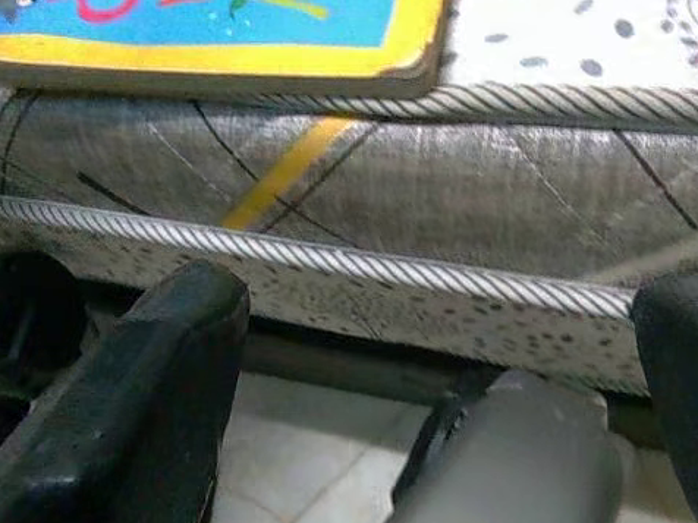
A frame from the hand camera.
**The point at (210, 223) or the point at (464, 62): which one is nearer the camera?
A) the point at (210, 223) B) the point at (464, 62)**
B) the point at (464, 62)

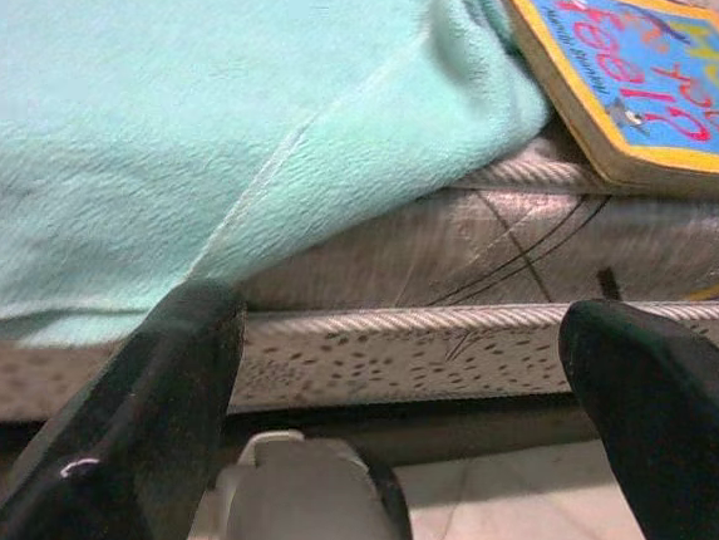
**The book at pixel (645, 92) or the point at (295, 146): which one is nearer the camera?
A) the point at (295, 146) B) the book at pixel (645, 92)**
A) the point at (295, 146)

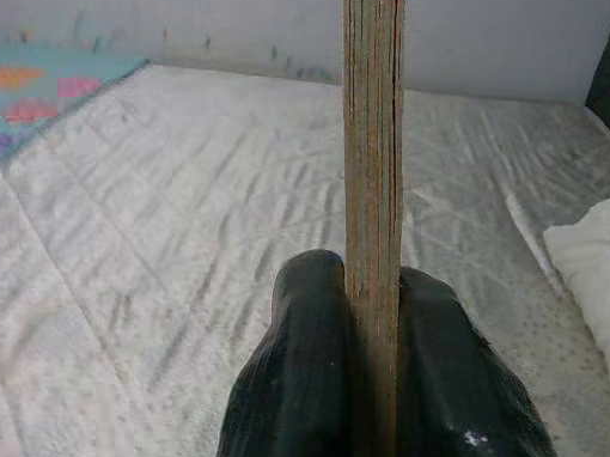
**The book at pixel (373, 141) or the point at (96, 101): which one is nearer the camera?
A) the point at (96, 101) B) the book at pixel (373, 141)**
B) the book at pixel (373, 141)

